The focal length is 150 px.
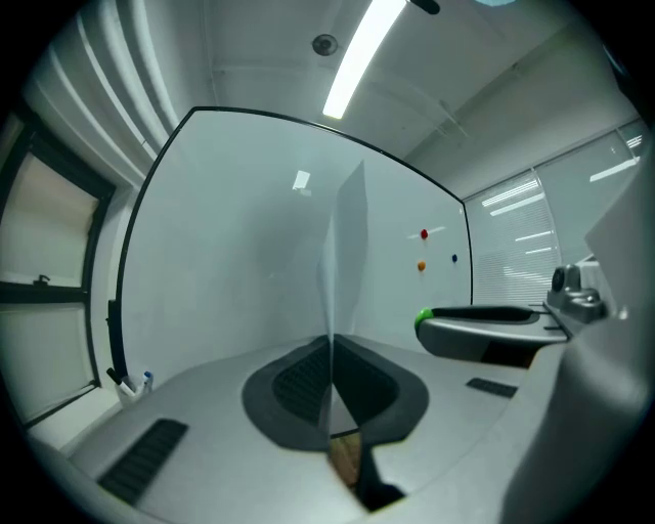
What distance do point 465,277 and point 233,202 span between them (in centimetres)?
85.1

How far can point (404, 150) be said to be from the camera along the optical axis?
1.948 meters

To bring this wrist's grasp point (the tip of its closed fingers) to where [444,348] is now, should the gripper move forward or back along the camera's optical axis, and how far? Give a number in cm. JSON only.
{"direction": "back", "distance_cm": 2.6}

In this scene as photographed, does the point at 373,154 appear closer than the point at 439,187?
Yes

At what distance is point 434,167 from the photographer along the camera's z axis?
1.822 metres

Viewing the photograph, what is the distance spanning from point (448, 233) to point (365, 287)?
0.457 m

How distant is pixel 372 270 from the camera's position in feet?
1.222

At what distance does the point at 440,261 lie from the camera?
0.478 metres

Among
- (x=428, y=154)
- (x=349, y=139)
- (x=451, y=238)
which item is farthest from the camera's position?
(x=428, y=154)

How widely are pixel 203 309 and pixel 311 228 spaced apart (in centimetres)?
27.7

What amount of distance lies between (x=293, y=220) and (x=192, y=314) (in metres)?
0.281

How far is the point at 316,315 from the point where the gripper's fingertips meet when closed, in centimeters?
21.6

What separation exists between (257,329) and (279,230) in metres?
0.204

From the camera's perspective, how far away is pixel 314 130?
1.235 feet

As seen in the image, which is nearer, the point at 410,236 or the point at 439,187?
the point at 410,236

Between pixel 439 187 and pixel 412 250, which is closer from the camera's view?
pixel 412 250

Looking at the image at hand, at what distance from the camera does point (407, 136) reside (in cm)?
165.7

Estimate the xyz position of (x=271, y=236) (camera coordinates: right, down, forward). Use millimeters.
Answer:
(-117, -49, 304)

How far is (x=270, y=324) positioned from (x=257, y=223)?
207 millimetres

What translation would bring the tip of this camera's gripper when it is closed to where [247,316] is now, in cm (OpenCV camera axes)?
(-16.5, 5.5, 15.8)

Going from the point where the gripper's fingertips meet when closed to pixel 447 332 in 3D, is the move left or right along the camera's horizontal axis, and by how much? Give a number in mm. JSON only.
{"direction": "right", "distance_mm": 71}

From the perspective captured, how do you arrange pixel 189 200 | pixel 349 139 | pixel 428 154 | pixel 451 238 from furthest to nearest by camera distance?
1. pixel 428 154
2. pixel 451 238
3. pixel 349 139
4. pixel 189 200

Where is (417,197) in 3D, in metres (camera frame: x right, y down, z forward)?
(0.312, -0.226, 0.480)

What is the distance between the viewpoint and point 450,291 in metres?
0.484

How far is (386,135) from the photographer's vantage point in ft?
5.602

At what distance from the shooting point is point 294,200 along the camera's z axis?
1.081 feet

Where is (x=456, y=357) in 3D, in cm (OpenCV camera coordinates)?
(8.5, 6.4, 7.5)
